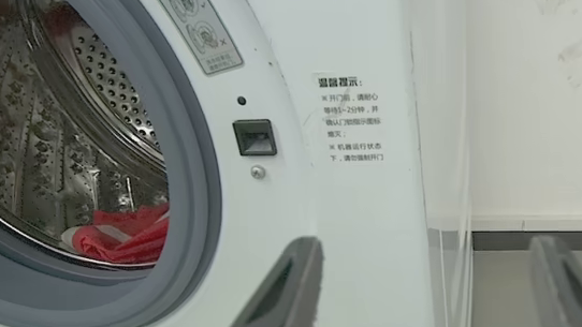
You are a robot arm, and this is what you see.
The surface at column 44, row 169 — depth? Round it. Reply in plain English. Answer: Around 30 inches.
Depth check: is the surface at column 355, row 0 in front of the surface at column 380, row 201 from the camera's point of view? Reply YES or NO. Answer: YES
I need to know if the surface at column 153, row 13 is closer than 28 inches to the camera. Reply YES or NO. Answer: YES
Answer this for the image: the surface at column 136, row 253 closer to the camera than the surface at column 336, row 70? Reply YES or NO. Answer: NO
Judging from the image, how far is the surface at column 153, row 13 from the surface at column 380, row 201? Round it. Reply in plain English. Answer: Straight line: 6 inches.
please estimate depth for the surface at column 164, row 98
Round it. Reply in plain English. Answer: I'd estimate 13 inches.
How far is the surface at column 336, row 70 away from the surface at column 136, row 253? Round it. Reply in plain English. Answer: Close to 14 inches.
